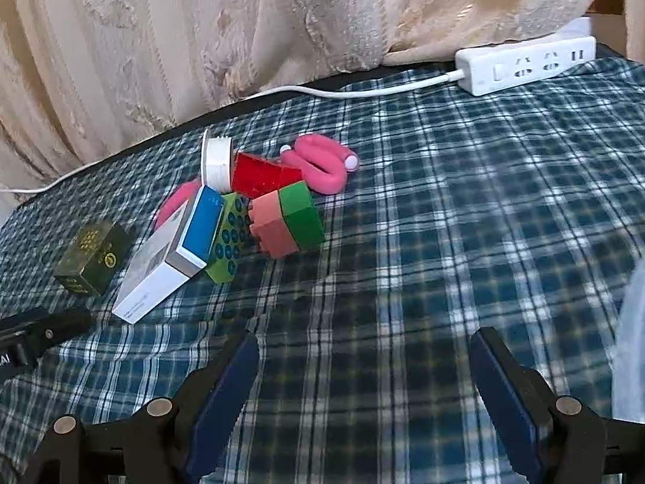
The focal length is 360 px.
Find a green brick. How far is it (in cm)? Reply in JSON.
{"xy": [300, 214], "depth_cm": 22.2}
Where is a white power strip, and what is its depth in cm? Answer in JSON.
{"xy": [489, 68], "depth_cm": 32.0}
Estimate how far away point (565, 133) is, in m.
0.268
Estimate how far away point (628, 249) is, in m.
0.177
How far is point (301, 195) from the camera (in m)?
0.231
